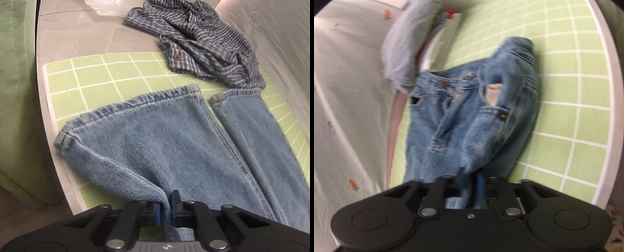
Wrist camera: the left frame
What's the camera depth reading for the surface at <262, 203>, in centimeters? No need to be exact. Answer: 21 centimeters.
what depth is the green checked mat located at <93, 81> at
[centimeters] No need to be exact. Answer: 22 centimeters.
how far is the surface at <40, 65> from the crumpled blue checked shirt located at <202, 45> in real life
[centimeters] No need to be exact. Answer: 29 centimeters.
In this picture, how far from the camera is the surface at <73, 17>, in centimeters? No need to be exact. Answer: 30 centimeters.
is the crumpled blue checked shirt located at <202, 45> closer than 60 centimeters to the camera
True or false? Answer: True.
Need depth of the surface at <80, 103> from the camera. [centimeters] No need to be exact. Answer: 19 centimeters.
